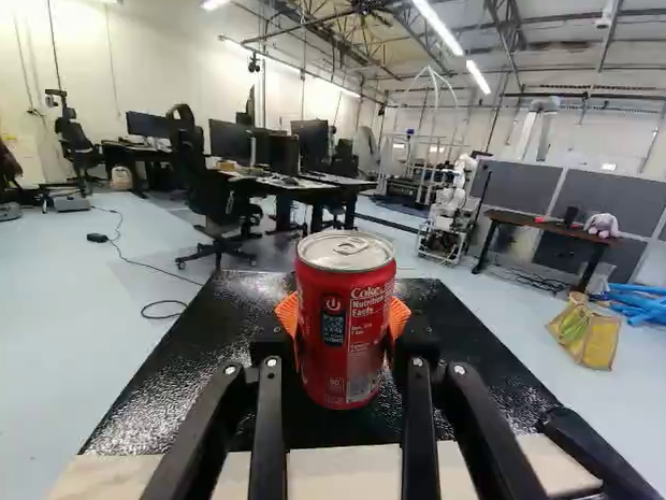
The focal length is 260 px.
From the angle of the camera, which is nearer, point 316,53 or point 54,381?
point 54,381

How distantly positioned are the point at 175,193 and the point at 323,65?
480.9 centimetres

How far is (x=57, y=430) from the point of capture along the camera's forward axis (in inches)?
34.89

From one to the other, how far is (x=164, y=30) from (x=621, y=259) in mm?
7293

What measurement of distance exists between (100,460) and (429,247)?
3.08m

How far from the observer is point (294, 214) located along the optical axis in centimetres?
414.7

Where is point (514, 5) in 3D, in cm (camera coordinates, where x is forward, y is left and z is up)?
(444.0, -322.8, 435.8)

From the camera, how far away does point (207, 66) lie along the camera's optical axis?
16.888 feet

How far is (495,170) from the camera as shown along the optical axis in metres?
2.93

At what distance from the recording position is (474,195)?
306.3 cm

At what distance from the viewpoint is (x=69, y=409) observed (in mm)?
965

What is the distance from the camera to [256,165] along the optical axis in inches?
106.88

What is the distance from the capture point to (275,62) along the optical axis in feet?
19.45

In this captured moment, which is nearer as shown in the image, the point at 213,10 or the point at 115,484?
the point at 115,484

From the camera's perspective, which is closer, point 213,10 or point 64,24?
point 64,24

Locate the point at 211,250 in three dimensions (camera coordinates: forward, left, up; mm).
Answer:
(2343, 1090, -4)

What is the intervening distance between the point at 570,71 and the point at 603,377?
302.87 inches

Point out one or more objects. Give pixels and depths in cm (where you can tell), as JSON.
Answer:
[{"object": "yellow bag", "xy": [584, 332], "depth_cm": 153.2}, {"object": "red drink can", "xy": [345, 324]}]
